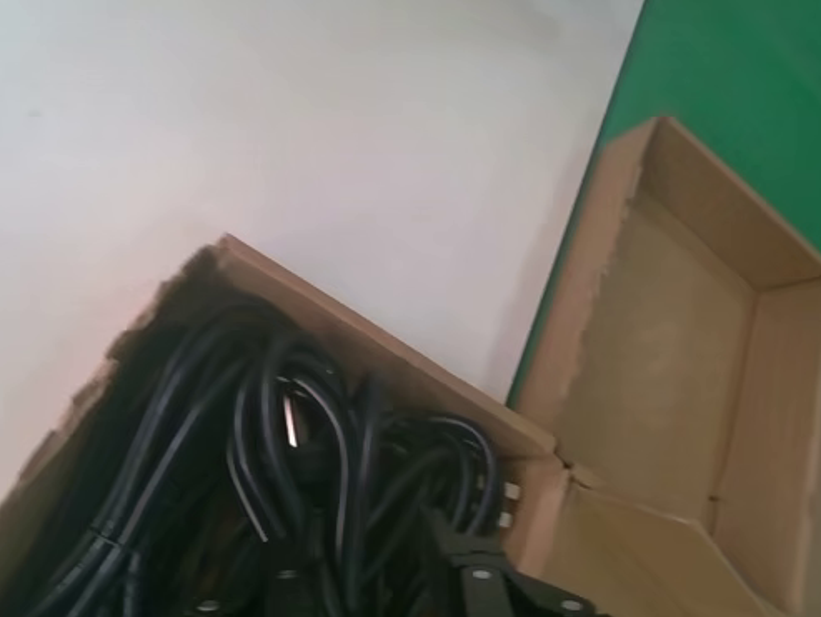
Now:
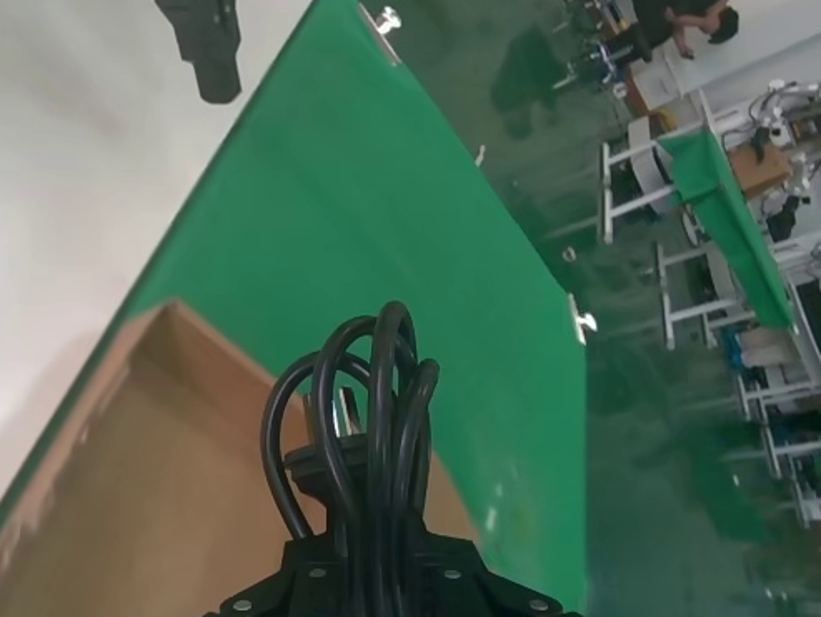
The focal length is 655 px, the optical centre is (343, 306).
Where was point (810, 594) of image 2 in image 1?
out of view
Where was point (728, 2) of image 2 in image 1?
out of view
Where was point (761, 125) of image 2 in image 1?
out of view
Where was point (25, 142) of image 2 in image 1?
[522, 4]
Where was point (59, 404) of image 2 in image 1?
[573, 204]
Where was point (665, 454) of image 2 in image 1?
out of view
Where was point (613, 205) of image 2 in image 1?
out of view
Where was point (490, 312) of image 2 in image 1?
out of view
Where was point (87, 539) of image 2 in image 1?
[605, 303]
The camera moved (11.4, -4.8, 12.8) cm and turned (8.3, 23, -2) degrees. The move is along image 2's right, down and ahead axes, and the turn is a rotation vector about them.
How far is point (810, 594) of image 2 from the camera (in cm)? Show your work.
Match in image 1: out of view, so can't triangulate
Depth: about 396.9 cm
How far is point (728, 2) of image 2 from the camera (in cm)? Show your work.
Match in image 1: out of view, so can't triangulate
Depth: about 423.6 cm
